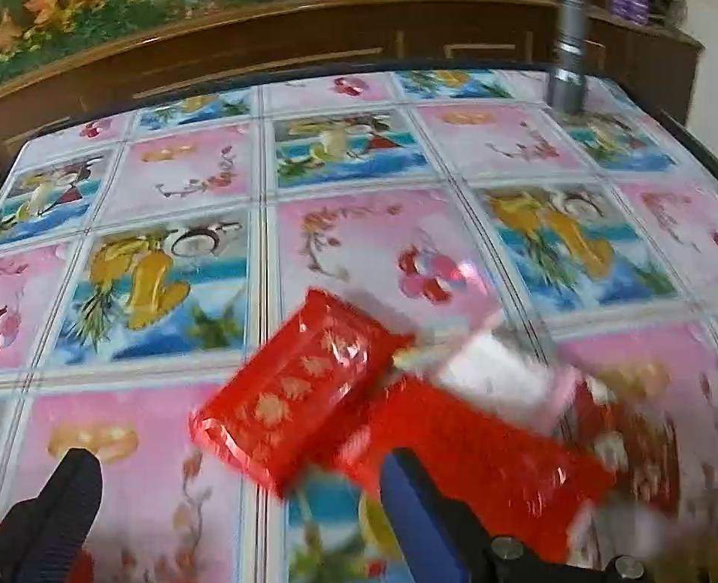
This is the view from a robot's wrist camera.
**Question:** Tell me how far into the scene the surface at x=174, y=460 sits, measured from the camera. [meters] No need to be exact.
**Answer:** 0.19

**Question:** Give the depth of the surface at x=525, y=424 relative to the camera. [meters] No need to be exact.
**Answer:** 0.19

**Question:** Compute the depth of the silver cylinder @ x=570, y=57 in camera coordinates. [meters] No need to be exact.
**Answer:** 0.41

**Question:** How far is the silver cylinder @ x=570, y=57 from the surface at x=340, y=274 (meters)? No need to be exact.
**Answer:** 0.37

